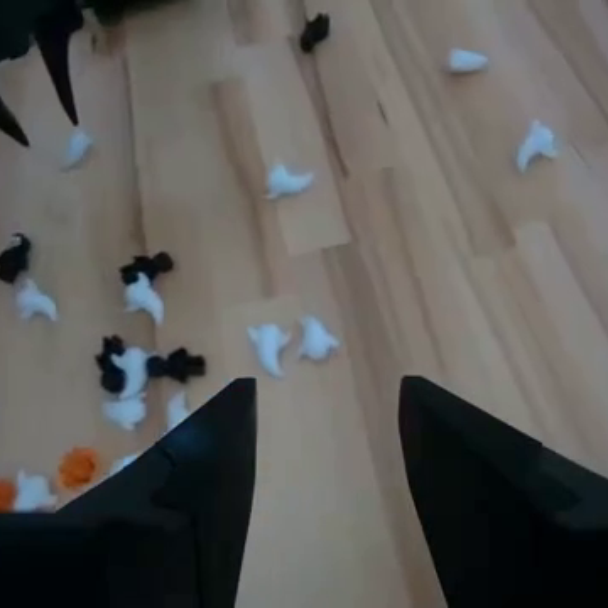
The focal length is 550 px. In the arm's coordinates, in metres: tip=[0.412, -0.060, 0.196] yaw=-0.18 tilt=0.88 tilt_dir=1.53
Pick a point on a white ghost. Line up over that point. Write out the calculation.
White ghost: pixel (269, 338)
Going straight down, the gripper lands at: (357, 529)
Offset right in the picture: about -0.046 m
Offset up in the picture: about 0.108 m
Picture right, in the arm's axes = (cos(yaw), sin(yaw)) = (cos(-0.18), sin(-0.18)) = (0.984, -0.179)
Picture up, in the arm's axes = (-sin(yaw), cos(yaw)) = (0.179, 0.984)
Move = offset right * picture right + offset up * picture up = -0.046 * (0.984, -0.179) + 0.108 * (0.179, 0.984) = (-0.026, 0.115) m
Target = tip + move = (0.412, -0.060) + (-0.026, 0.115) = (0.386, 0.055) m
Distance to move = sqrt((-0.026)^2 + 0.115^2) = 0.118 m
Lined up already (within 0.02 m)? 0.118 >= 0.02, so no
